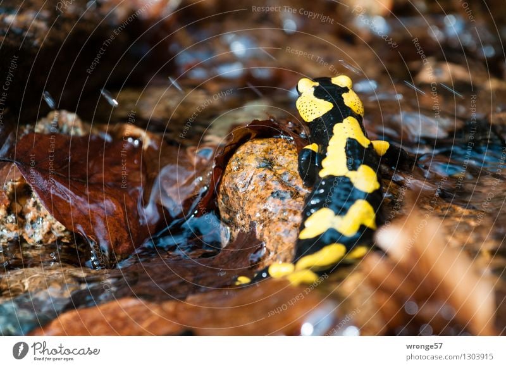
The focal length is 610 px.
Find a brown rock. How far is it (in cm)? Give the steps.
Location: (265, 195)
Edge pixels: (255, 139), (276, 261)
Span in the image = sqrt((276 - 255)**2 + (261 - 139)**2) = 124 px
Physical span ~ 5.0 cm
Depth = focal length * physical span / span in the image = 610 * 5.0 / 124 = 24.6 cm
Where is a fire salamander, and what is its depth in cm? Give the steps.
Location: (334, 181)
Edge pixels: (315, 280), (343, 75)
Span in the image = sqrt((343 - 315)**2 + (280 - 75)**2) = 207 px
Physical span ~ 8.3 cm
Depth = focal length * physical span / span in the image = 610 * 8.3 / 207 = 24.5 cm
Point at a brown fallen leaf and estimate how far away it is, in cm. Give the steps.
Location: (206, 314)
Edge pixels: (34, 332), (335, 307)
Span in the image = sqrt((335 - 34)**2 + (332 - 307)**2) = 302 px
Physical span ~ 10.3 cm
Depth = focal length * physical span / span in the image = 610 * 10.3 / 302 = 20.8 cm
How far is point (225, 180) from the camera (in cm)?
26.2
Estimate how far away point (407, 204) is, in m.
0.24
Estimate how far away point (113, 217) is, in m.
0.26
